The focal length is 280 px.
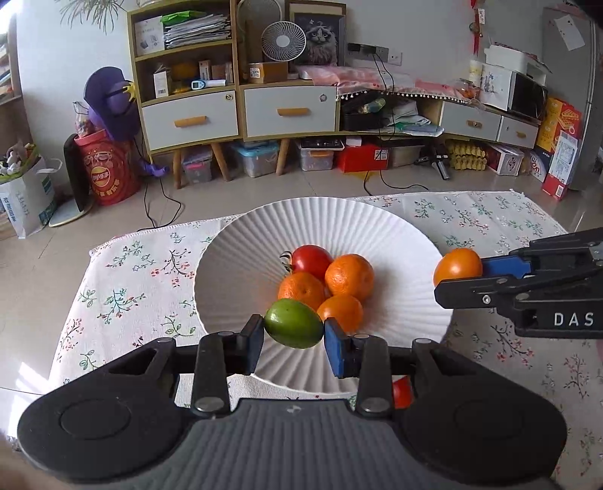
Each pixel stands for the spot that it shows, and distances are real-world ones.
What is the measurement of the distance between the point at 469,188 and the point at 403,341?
1.309 metres

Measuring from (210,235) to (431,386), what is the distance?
11.72 inches

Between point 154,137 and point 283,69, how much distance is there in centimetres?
56.9

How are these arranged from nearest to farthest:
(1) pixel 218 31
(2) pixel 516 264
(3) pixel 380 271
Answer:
(2) pixel 516 264 → (3) pixel 380 271 → (1) pixel 218 31

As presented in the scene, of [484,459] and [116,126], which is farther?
[116,126]

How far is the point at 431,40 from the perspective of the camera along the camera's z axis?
40.96 inches

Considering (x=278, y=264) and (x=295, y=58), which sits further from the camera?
(x=295, y=58)

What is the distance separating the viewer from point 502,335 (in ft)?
0.683

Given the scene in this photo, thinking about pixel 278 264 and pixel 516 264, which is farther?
pixel 278 264

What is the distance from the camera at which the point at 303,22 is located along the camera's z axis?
91.9 cm

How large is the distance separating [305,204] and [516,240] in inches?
12.54

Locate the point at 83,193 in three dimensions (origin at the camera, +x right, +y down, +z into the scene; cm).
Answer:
(-94.6, -29.5, 98.4)

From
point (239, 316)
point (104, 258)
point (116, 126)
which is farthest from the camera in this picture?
point (116, 126)

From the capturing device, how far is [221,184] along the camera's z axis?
1140 mm

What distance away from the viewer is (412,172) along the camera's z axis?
1234 mm

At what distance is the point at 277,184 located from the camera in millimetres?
1124

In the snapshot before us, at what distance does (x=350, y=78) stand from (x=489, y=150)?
1.044 metres

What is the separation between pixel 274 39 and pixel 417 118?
28.51 inches

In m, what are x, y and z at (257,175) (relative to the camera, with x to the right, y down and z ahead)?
(-0.153, -0.361, 1.176)

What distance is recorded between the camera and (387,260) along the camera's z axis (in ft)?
0.841

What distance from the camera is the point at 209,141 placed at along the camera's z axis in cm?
99.8

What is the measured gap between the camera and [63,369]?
0.183 meters

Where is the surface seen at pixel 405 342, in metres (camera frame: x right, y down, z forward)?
(0.078, 0.059, 0.179)
